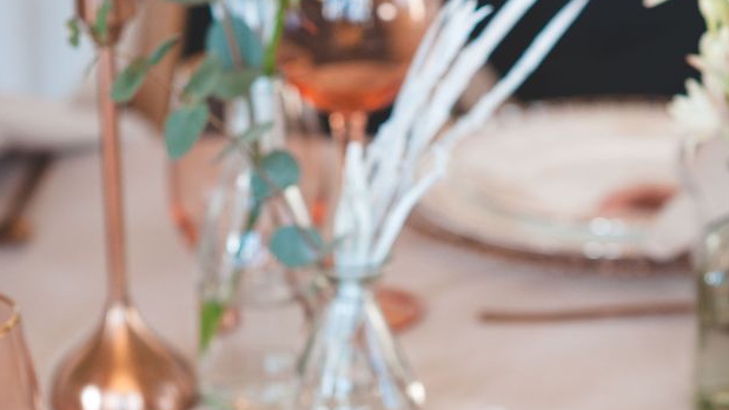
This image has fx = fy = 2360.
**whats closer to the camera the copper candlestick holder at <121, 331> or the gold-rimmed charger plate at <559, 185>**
That would be the copper candlestick holder.

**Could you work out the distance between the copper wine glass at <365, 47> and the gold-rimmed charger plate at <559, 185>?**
About 25.2 centimeters.

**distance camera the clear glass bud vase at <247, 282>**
Somewhere near 122.8 centimeters.

